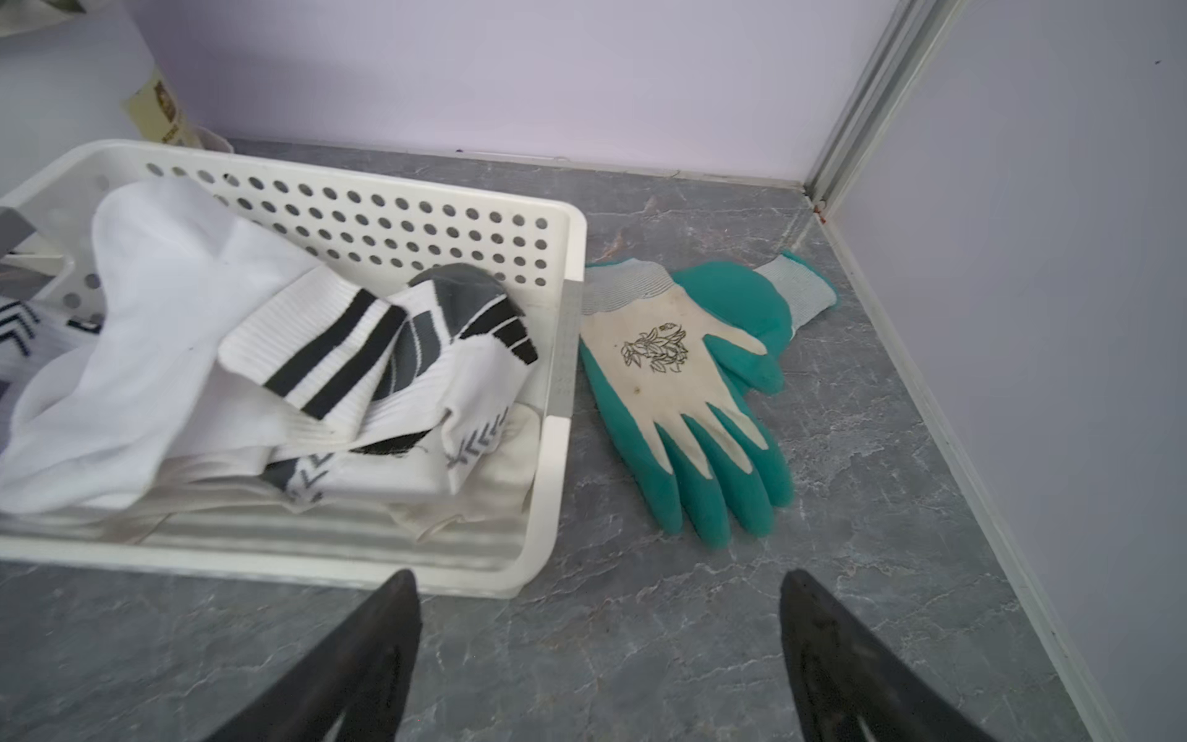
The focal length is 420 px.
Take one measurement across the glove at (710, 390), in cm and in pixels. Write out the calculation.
True size: about 20.3 cm
Opposite edges: (706, 264), (715, 546)
Apparent size = sqrt((715 - 706)^2 + (546 - 264)^2) = 282 px
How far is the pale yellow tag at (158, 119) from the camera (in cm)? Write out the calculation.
True size: about 3.0 cm
Opposite edges: (140, 130), (178, 107)
Apparent size = sqrt((178 - 140)^2 + (130 - 107)^2) = 44 px
Distance from the camera = focal length * true size / apparent size = 420 * 3.0 / 44 = 28.6 cm
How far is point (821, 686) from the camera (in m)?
0.081
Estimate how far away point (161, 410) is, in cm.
16.6
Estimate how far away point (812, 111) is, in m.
0.431
